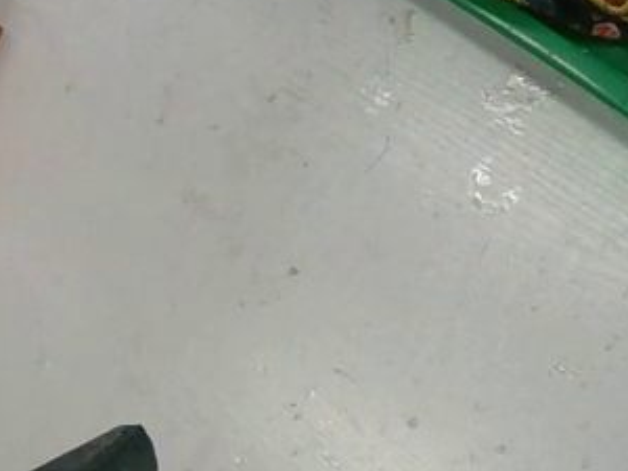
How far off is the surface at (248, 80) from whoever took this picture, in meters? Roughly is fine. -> 0.47 m.
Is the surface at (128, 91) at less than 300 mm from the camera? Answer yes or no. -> No.
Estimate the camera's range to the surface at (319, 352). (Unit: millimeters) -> 438 mm.
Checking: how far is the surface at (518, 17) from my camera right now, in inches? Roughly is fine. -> 14 in.
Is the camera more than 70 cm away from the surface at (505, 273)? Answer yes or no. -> No.
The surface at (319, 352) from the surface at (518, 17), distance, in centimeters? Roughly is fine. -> 18 cm.
